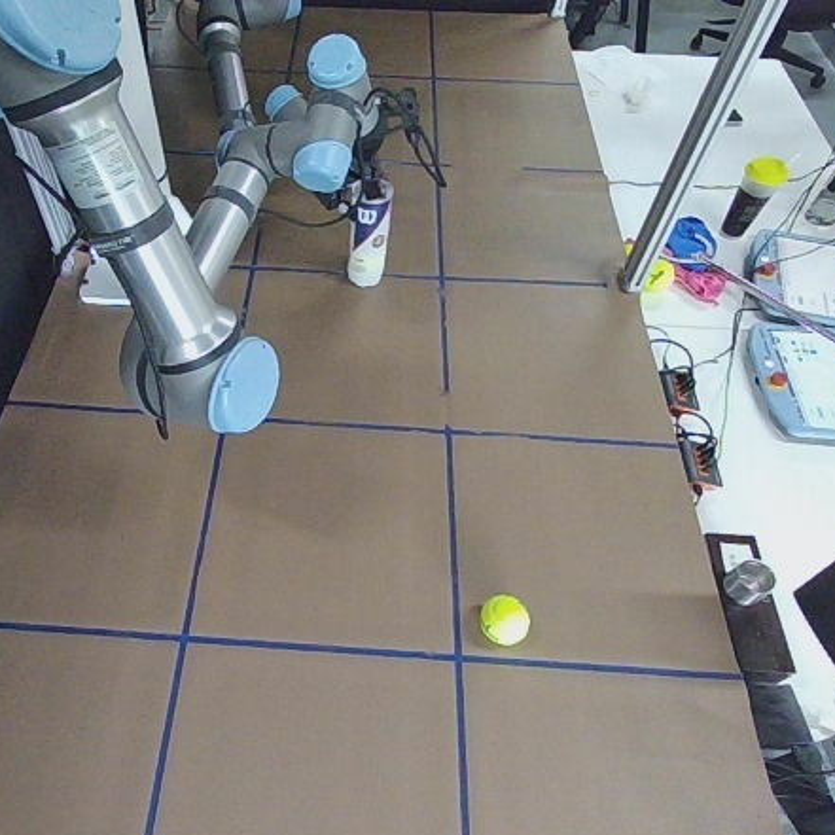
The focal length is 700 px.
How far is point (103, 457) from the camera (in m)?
1.203
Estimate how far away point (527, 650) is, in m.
1.009
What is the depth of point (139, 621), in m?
1.035
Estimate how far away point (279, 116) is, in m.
1.370
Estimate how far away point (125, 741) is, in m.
0.940
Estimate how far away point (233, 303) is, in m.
1.420
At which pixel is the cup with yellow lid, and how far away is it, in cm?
(762, 175), 156.2 cm
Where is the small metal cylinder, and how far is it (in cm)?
(746, 584), 107.9 cm
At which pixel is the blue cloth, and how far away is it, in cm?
(692, 237), 167.7 cm
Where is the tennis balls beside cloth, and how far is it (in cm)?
(659, 277), 154.9 cm
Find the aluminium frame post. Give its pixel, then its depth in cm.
(745, 53), 104.2 cm
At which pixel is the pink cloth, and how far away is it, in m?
(709, 286), 1.572 m
